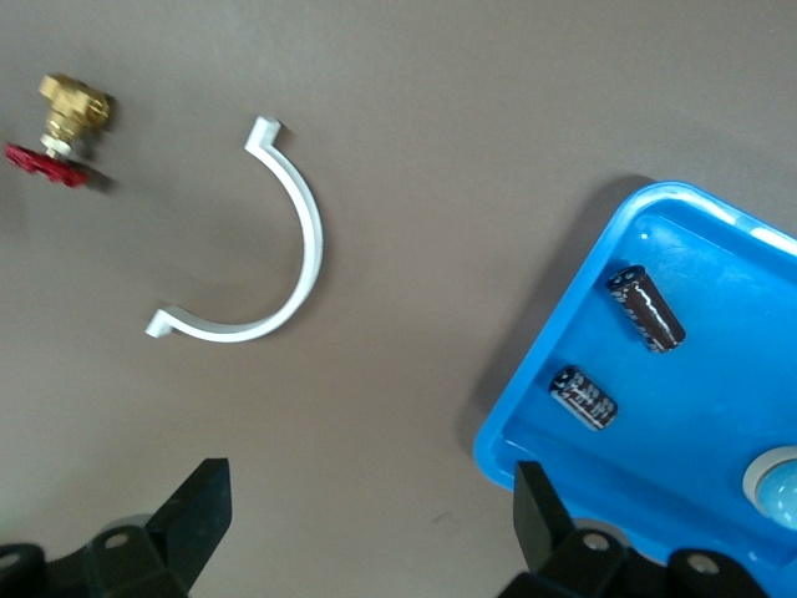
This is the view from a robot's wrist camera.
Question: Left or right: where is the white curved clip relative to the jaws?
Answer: Easy: left.

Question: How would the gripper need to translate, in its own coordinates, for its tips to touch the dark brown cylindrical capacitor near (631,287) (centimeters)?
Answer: About 17.0 centimetres to the right, 5.9 centimetres up and 17.7 centimetres forward.

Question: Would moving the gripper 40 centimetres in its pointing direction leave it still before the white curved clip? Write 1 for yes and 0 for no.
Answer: 0

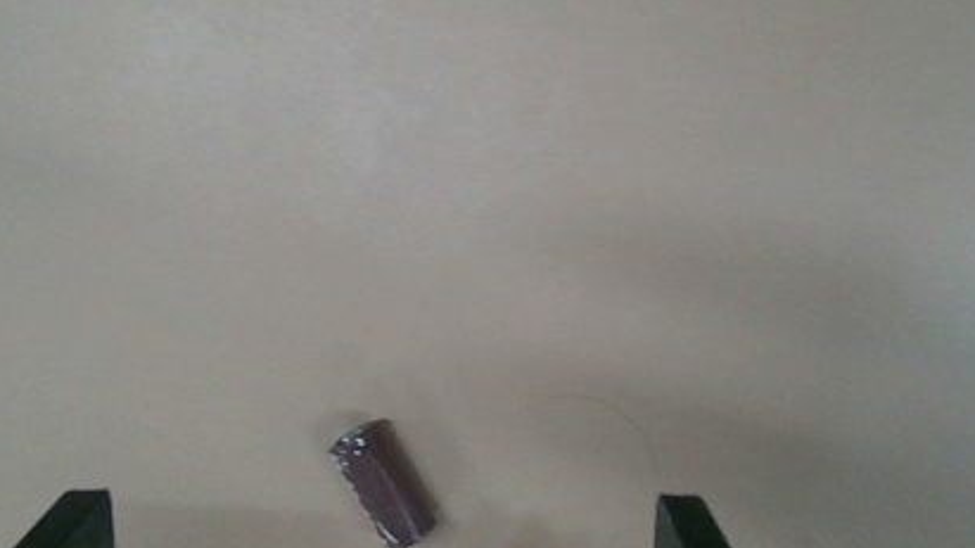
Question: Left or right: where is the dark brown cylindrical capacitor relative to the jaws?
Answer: Easy: left.

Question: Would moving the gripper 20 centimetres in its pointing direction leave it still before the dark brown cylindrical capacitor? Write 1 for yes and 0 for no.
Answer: 1

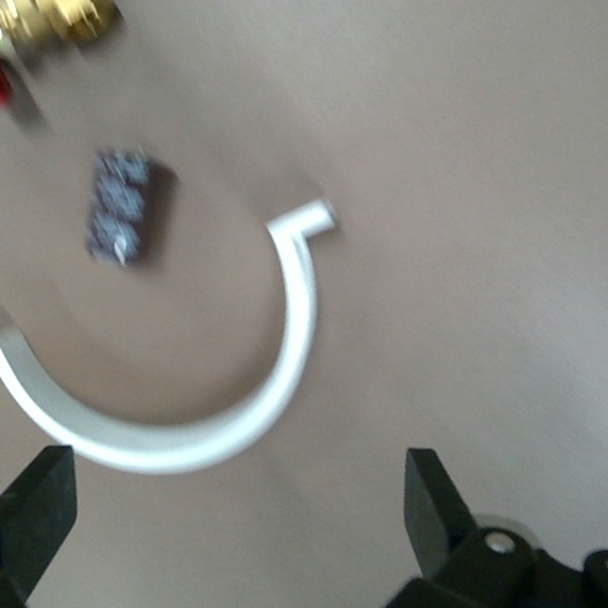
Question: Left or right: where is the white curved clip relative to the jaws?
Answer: Easy: left.

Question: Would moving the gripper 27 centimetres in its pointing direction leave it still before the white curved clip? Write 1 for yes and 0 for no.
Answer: 0

